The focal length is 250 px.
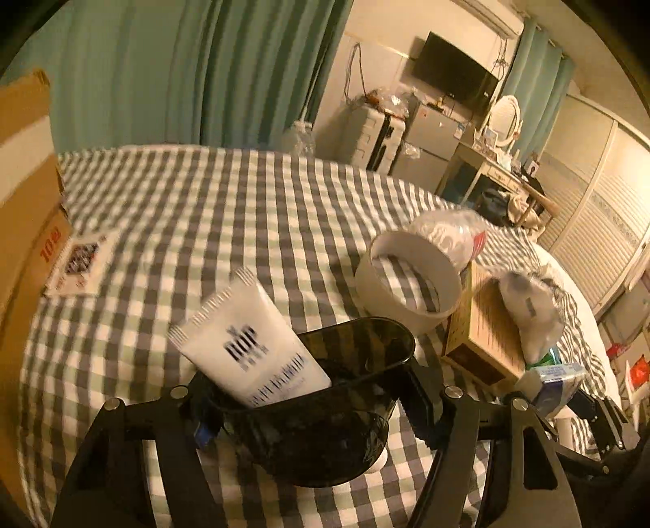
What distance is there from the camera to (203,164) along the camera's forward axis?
0.24 m

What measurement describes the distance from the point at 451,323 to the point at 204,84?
193.4 cm

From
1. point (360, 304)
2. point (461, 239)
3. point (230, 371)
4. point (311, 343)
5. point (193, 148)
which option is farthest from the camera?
point (193, 148)

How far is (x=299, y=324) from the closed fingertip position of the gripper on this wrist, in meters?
0.03

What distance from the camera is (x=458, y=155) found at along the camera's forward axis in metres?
1.57

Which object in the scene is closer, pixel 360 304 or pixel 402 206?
pixel 360 304

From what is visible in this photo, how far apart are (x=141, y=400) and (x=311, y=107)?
1.88 m

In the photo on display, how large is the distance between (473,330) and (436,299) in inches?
2.38

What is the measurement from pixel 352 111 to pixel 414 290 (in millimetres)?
1655

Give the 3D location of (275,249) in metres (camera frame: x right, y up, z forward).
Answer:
(-0.032, 0.023, 0.197)

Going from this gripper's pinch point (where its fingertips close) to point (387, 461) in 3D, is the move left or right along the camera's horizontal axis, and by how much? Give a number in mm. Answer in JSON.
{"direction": "right", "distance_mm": 42}

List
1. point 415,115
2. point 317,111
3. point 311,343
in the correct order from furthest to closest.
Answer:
point 317,111, point 415,115, point 311,343

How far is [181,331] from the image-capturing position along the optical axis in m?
0.07

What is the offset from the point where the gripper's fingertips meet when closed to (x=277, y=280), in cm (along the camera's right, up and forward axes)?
(-2.7, 3.2, 4.7)

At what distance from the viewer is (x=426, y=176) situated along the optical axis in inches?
58.80

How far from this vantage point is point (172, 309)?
0.14 metres

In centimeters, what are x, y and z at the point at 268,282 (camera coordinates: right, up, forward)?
(-3.3, -0.4, 17.4)

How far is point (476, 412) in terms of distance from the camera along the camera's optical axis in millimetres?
59

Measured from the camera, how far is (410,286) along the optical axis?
8.29 inches

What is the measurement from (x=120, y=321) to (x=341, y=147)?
69.65 inches

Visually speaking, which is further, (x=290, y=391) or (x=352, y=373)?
(x=352, y=373)

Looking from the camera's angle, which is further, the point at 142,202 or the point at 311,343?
the point at 142,202

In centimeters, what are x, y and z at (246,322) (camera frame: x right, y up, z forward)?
(-2.0, -1.3, 7.1)

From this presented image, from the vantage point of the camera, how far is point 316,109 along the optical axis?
1.47 meters

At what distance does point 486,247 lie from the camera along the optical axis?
321 mm

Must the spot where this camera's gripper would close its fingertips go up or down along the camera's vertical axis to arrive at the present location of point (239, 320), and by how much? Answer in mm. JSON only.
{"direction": "up", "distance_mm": 22}

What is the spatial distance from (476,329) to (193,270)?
0.685ft
